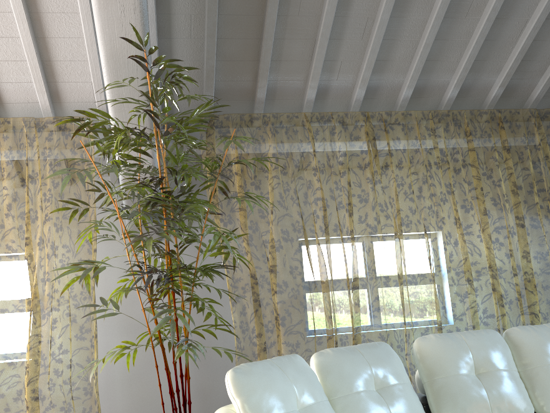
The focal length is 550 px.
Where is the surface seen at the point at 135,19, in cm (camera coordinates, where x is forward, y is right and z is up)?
(325, -83, 111)

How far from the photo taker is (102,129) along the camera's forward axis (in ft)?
10.2

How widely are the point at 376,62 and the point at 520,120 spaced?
256 inches

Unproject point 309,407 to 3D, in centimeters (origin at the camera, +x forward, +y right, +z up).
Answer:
(209, 13, -75)

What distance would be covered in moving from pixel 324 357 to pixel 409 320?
23.2 ft

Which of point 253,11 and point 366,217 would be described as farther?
point 366,217

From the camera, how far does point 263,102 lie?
182 inches

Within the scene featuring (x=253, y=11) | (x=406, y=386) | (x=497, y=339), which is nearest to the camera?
(x=406, y=386)

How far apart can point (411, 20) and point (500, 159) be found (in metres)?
6.64

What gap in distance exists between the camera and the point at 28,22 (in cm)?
372

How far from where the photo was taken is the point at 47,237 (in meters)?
10.7

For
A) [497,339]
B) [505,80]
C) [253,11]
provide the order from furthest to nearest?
[505,80] > [253,11] > [497,339]

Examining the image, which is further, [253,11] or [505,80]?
[505,80]

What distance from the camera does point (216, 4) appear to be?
3827mm

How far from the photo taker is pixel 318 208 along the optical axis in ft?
32.9

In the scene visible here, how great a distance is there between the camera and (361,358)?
2.45 metres

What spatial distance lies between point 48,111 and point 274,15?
6.36ft

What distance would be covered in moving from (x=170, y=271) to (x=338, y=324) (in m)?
6.34

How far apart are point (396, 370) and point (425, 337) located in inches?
10.0

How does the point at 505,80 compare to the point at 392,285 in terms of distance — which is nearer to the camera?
the point at 505,80

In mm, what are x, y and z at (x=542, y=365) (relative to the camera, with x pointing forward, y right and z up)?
(2607, 1243, -741)

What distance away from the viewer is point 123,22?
3.26 m

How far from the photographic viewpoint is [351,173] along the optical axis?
10.2 m
